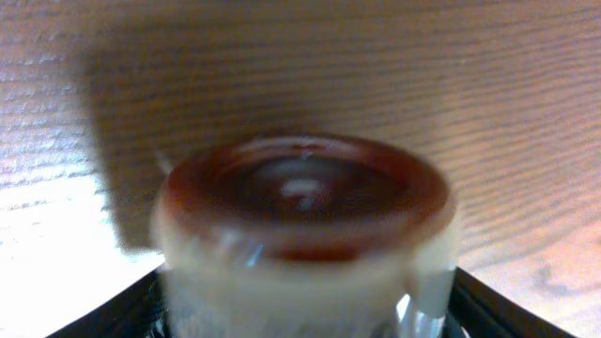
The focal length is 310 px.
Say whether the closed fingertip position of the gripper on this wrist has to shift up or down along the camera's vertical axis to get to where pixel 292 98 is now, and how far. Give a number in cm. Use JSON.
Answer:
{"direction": "up", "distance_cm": 5.8}

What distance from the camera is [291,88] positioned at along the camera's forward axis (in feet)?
0.327

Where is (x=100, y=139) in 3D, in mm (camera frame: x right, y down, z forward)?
(-56, -8, 86)

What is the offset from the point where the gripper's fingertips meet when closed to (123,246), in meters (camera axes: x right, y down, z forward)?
(-0.056, -0.009, 0.003)

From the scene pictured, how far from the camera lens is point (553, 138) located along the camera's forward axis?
149mm

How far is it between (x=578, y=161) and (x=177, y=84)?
0.658ft

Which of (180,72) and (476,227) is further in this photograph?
(476,227)

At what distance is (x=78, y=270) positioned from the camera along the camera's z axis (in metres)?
0.096

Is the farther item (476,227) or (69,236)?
(476,227)

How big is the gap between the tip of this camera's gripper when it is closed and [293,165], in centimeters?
4.0

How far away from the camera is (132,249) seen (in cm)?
9.9

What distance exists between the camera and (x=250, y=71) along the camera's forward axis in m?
0.094

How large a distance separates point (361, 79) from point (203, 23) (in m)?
0.054

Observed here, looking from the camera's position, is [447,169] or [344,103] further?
[447,169]

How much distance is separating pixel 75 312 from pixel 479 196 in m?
0.170

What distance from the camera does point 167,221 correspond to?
0.325ft

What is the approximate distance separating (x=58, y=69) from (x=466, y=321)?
0.118 metres

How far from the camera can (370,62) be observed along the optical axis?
10.6cm

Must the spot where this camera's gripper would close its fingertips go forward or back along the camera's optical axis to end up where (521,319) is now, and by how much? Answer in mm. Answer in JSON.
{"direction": "back", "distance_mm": 38}

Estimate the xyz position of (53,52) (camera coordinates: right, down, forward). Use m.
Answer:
(-0.062, -0.030, 0.077)

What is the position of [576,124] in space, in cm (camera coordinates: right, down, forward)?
(14.0, -2.2, 15.1)

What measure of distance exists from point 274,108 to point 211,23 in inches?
1.21

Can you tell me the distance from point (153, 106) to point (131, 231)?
4.1 centimetres

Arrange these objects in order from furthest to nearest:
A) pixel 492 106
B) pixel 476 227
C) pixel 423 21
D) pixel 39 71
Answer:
pixel 476 227
pixel 492 106
pixel 423 21
pixel 39 71

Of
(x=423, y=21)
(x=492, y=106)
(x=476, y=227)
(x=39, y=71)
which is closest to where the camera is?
(x=39, y=71)

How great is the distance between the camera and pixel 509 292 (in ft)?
0.590

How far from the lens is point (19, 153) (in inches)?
3.20
